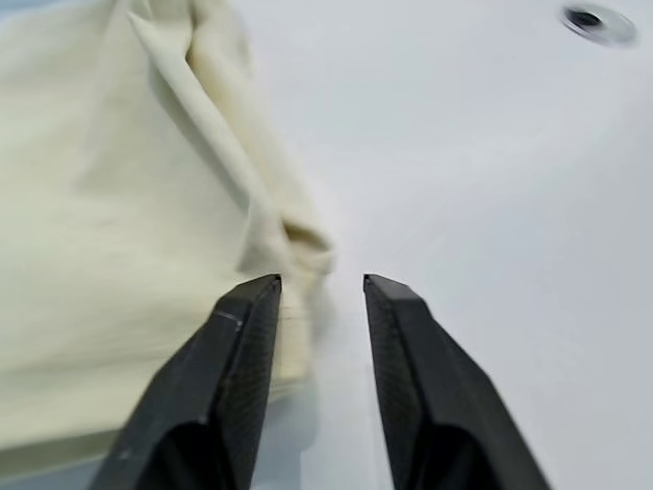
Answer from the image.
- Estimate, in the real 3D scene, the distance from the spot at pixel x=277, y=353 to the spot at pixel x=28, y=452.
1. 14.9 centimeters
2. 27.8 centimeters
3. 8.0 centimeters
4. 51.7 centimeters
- 3.
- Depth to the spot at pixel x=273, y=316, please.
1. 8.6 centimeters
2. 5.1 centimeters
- 1.
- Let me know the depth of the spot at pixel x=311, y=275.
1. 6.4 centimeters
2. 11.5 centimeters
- 2.
